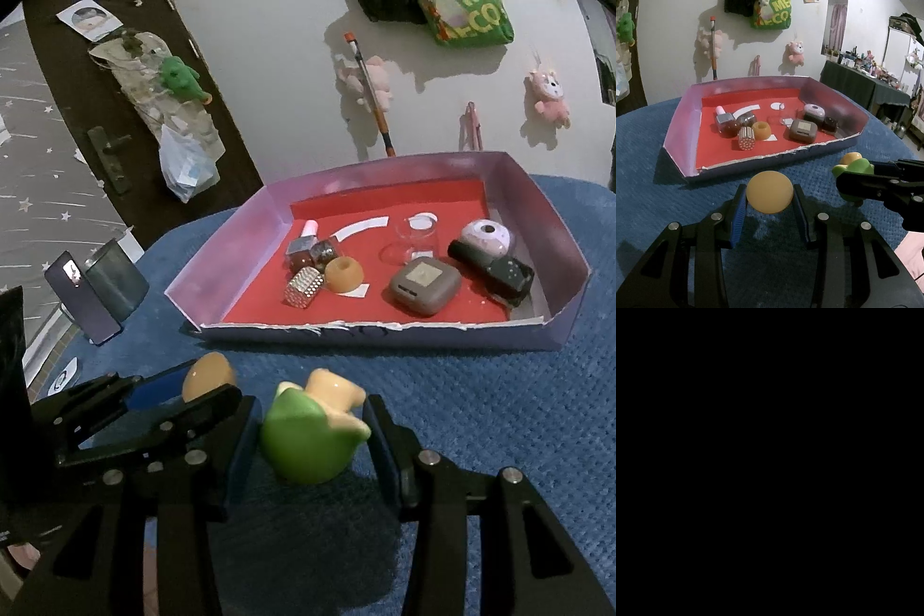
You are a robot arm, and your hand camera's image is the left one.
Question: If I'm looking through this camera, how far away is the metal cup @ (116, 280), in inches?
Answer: It's about 15 in away.

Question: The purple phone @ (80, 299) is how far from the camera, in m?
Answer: Roughly 0.34 m.

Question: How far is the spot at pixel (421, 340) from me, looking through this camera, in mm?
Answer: About 172 mm from the camera.

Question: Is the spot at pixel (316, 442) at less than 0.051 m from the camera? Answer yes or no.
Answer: no

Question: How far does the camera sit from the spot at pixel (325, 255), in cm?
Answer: Somewhere near 28 cm.

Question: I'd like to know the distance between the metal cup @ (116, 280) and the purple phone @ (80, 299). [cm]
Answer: Looks like 7 cm.

